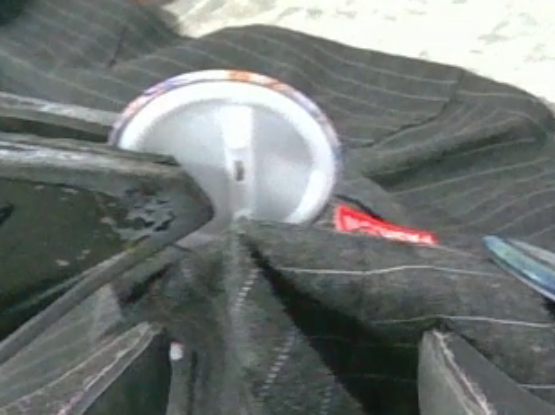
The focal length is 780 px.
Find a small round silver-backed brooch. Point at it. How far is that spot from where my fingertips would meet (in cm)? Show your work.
Where the fingertips would meet: pixel (294, 344), depth ≈ 14.9 cm
Small round silver-backed brooch: pixel (227, 142), depth ≈ 14.2 cm
Ahead = object depth - fingertip depth = 14.2 - 14.9 = -0.7 cm
Right of the fingertips ≈ -1.2 cm
Down from the fingertips ≈ -3.7 cm
Distance = √(ahead² + right² + down²) = √((-0.7)² + (-1.2)² + (-3.7)²) = 4.0 cm
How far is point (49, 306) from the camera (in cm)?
15.2
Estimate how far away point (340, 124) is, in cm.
41.3
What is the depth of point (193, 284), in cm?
16.5
